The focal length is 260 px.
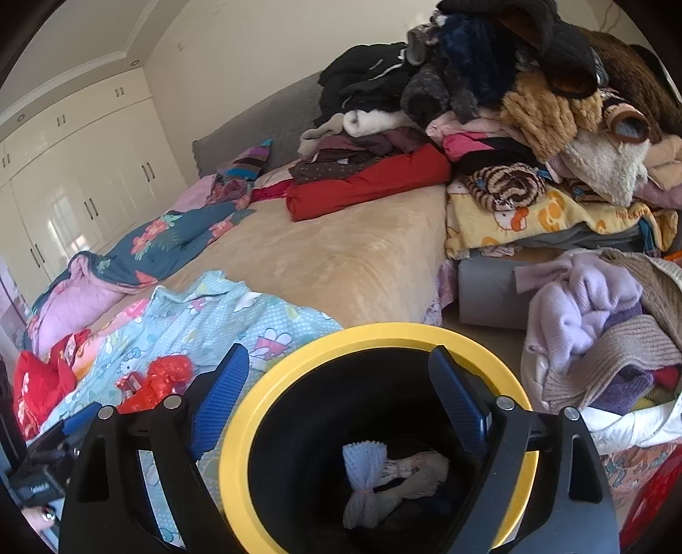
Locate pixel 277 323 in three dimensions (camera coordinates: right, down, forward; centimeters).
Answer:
(-8.7, 6.1, 35.8)

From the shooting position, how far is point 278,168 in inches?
58.26

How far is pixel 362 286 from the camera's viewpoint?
44.3 cm

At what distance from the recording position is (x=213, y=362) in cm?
34.2

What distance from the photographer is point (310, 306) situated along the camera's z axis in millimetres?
411

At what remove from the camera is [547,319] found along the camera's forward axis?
31.7 centimetres

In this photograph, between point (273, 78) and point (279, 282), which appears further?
point (273, 78)

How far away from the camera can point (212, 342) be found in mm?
386

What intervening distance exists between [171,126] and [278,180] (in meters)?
2.202

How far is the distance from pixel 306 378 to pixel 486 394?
227mm

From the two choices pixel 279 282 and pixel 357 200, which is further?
pixel 357 200

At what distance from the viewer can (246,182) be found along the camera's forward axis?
1277 mm

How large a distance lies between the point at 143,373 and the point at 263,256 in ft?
1.347

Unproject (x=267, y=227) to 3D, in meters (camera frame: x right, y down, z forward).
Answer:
(-0.245, -0.179, 0.861)

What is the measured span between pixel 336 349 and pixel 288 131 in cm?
153.0

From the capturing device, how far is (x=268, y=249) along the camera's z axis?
68.7 cm

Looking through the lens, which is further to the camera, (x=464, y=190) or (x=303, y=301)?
(x=464, y=190)

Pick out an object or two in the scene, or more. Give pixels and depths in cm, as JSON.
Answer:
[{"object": "tan bed", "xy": [341, 255], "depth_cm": 51.0}, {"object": "yellow-rimmed black bin", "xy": [375, 336], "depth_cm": 27.2}]
